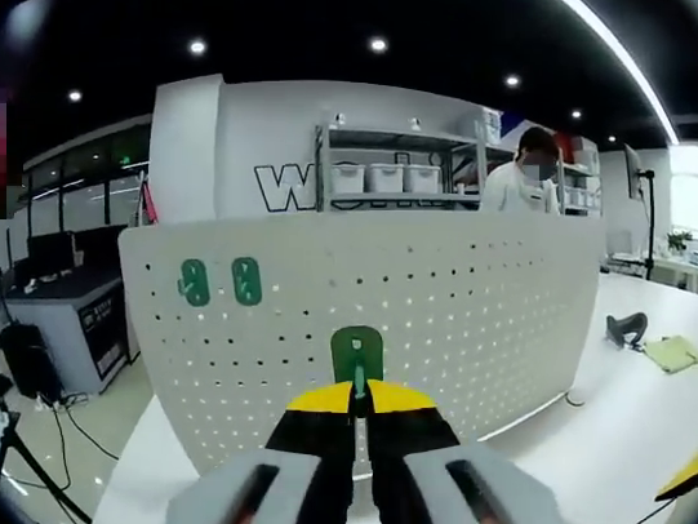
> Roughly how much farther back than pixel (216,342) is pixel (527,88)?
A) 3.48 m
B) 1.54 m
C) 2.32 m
C
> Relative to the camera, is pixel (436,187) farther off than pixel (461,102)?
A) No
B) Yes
A
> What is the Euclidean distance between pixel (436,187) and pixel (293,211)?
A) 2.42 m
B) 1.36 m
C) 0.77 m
B
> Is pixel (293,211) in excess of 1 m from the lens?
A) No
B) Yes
B
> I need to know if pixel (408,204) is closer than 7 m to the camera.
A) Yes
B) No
A
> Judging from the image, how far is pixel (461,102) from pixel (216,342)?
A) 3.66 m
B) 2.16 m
A
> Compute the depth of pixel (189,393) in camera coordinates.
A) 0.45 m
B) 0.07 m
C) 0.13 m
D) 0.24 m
D
